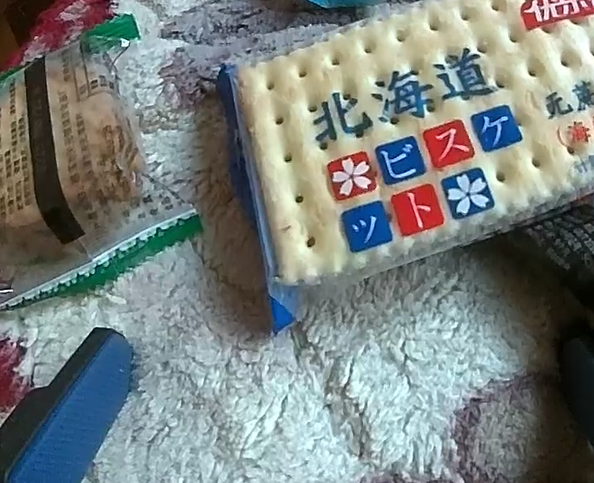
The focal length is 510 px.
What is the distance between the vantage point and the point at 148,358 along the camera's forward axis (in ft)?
0.358

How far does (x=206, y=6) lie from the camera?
18.1 centimetres

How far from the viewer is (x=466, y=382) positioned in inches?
3.89

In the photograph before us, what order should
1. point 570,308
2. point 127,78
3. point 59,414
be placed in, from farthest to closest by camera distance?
1. point 127,78
2. point 570,308
3. point 59,414

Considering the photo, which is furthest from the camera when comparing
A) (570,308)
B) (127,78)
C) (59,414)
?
(127,78)

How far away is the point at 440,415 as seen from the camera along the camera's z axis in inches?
3.78

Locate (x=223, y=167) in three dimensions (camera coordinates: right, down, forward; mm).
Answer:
(-19, -19, 129)

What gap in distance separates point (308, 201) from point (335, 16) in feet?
0.321

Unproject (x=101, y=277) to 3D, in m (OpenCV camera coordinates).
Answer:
(-0.049, 0.010, 0.120)

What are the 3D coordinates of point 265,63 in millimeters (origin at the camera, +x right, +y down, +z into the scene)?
(-8, -42, 114)

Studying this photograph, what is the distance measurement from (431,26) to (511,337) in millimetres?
72

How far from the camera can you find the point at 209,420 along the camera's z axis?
0.329ft

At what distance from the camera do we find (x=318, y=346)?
0.106 meters

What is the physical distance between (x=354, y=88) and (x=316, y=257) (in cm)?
3.8

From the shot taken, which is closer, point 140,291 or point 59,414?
point 59,414

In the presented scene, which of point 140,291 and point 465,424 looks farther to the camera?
point 140,291

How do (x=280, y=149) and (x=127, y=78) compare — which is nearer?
(x=280, y=149)

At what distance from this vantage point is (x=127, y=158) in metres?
0.115

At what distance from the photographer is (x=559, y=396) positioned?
0.311ft

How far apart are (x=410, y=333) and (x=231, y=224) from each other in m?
0.050

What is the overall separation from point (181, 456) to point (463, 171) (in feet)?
0.266

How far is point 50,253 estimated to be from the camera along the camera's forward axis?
0.372ft

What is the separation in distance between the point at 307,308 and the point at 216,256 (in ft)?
0.084
